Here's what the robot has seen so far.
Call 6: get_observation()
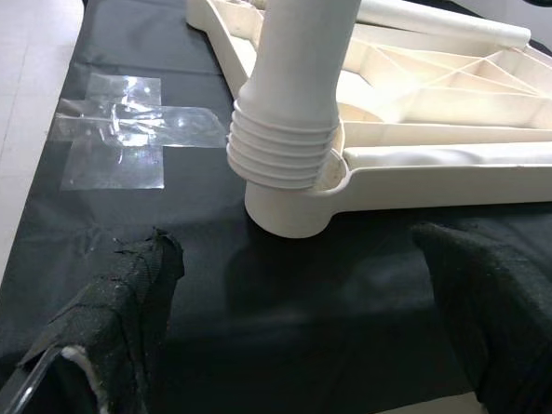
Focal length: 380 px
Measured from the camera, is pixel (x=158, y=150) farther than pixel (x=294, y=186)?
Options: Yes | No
Yes

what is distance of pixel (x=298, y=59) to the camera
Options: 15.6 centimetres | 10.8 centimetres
15.6 centimetres

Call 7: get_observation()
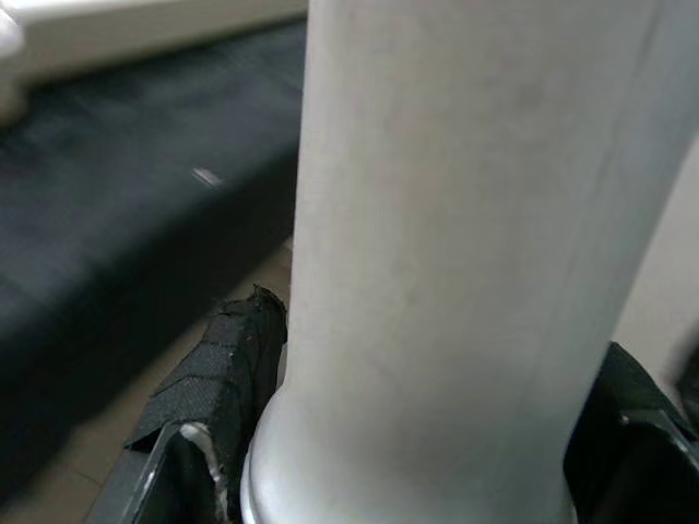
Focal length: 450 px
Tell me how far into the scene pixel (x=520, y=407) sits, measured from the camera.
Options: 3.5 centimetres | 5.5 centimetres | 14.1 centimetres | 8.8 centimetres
5.5 centimetres

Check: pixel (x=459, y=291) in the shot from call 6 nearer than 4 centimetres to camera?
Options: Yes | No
No

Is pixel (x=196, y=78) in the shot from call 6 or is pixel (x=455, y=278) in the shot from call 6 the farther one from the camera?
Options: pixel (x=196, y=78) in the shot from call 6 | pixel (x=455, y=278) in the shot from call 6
pixel (x=196, y=78) in the shot from call 6

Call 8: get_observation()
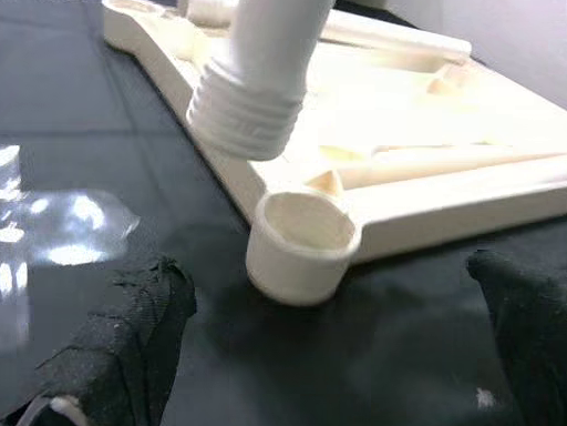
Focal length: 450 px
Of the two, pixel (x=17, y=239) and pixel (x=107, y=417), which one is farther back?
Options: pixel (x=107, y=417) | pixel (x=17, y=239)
pixel (x=17, y=239)

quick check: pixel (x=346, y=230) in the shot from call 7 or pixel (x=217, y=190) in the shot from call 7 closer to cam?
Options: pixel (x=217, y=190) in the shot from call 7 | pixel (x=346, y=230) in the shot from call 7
pixel (x=346, y=230) in the shot from call 7

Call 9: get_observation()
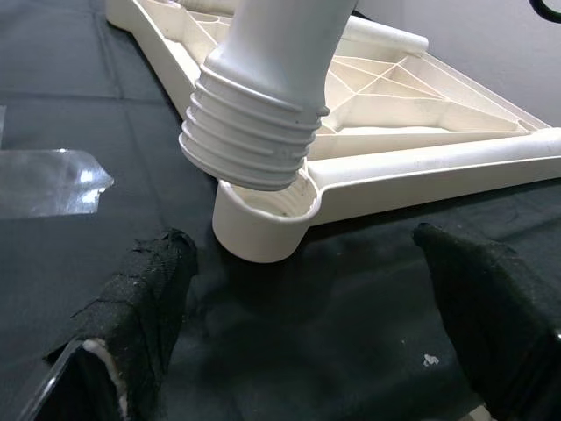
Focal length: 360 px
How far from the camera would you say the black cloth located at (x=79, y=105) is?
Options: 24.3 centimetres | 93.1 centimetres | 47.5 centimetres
24.3 centimetres

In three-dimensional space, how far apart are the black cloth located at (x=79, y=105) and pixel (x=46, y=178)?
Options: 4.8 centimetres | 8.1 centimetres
8.1 centimetres

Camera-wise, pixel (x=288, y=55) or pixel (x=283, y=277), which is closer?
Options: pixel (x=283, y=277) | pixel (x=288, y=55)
pixel (x=288, y=55)

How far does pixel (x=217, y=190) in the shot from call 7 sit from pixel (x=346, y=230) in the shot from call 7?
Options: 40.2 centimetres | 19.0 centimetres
19.0 centimetres

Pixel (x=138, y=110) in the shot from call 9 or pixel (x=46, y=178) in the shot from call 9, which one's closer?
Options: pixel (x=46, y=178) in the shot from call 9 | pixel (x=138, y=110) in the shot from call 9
pixel (x=46, y=178) in the shot from call 9

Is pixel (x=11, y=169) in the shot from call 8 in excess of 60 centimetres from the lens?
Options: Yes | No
No

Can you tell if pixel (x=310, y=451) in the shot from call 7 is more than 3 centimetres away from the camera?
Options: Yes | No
Yes

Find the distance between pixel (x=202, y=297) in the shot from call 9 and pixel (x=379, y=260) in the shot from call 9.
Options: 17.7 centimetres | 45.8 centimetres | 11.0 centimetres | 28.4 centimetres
11.0 centimetres

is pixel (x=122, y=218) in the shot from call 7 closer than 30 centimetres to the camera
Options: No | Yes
Yes

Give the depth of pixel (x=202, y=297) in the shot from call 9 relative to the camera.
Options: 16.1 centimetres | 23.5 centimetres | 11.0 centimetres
16.1 centimetres

